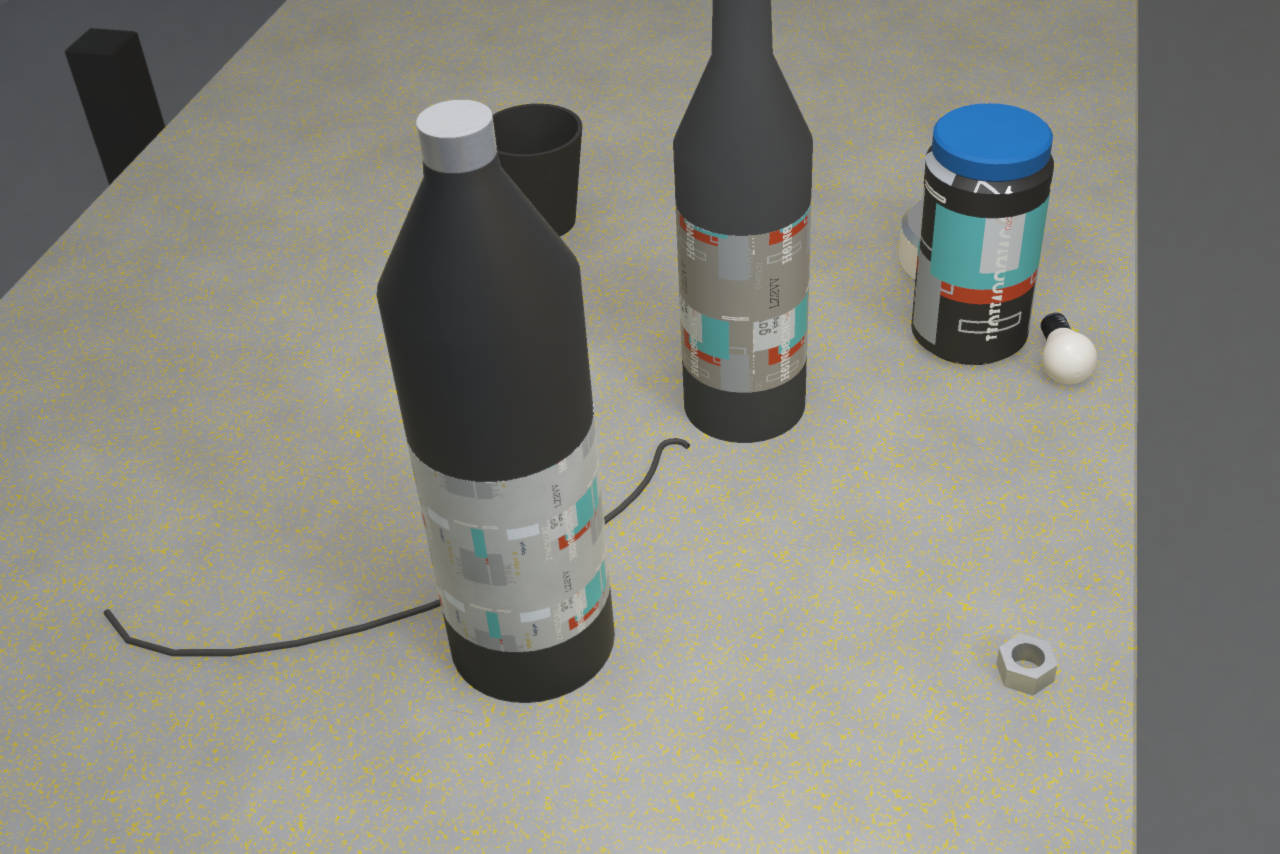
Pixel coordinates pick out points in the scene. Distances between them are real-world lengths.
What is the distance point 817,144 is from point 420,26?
1.366ft

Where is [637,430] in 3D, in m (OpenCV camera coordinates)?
(-0.002, 0.002, 0.908)

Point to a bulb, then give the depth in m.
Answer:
(1066, 351), 0.899 m

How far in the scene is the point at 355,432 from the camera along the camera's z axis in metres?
0.920

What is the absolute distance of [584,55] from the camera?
128.6cm

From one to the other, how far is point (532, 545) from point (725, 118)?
0.817 ft

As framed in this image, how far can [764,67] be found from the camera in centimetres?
75.8

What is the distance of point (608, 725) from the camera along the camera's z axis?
740 millimetres

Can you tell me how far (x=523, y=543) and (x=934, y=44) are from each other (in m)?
0.767

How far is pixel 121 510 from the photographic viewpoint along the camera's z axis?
0.878m

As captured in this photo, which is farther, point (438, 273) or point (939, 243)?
point (939, 243)

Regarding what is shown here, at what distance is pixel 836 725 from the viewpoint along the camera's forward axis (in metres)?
0.732

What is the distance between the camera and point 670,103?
121.4 cm

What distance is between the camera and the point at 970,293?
896mm

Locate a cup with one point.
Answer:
[543,169]

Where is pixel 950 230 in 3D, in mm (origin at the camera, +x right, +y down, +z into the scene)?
(185, -117, 876)

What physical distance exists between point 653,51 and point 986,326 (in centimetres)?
50.2

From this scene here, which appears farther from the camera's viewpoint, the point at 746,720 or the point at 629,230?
the point at 629,230
